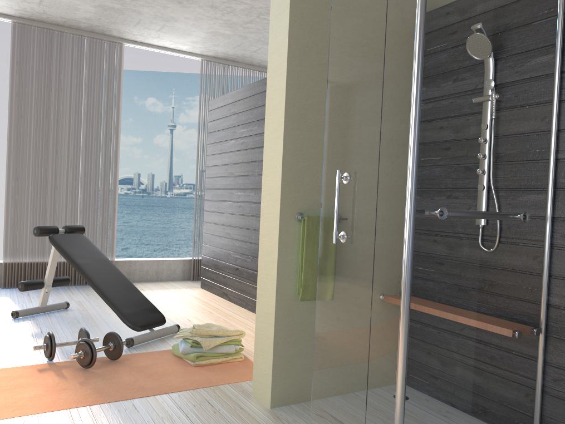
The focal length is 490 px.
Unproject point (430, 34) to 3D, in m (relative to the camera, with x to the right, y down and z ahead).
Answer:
(0.51, -0.62, 1.72)

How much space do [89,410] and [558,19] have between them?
2.72 m

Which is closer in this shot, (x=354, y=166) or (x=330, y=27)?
(x=354, y=166)

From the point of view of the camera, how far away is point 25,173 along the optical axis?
512 centimetres

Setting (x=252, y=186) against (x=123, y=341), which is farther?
(x=252, y=186)

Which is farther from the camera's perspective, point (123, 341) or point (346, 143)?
point (123, 341)

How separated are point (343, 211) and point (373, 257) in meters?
0.26

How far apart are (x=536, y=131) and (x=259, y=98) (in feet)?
9.48

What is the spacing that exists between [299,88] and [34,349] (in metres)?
2.16

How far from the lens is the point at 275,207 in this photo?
8.07ft

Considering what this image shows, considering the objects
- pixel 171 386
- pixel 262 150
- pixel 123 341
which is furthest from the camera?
pixel 262 150

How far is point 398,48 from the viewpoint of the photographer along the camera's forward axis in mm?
1782

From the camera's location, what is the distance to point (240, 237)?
4.80 m

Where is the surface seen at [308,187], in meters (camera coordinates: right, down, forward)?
(0.13, -0.12, 2.50)

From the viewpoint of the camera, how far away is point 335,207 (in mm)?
1991

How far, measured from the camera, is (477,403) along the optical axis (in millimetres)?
1929

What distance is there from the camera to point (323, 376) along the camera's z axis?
2.11m

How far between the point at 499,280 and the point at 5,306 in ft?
13.3

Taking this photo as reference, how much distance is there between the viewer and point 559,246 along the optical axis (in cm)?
211

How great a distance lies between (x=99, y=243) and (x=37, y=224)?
2.21 ft

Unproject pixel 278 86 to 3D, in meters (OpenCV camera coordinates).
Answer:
(-0.02, -0.63, 2.47)

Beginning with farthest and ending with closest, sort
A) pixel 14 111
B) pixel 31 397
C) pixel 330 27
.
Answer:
pixel 14 111 → pixel 31 397 → pixel 330 27

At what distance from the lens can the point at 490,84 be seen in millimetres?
1888
